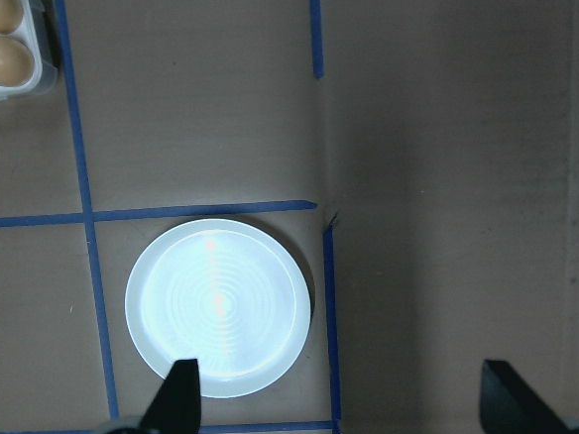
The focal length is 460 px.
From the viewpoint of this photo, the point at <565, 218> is 0.438 m away.
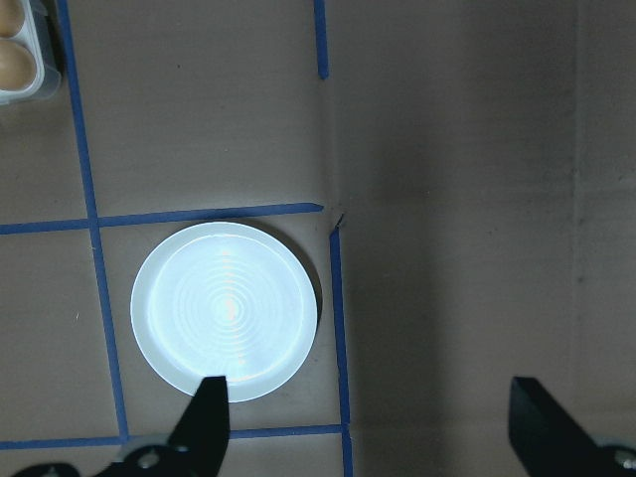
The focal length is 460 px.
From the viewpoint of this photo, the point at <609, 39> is 0.414 m away.
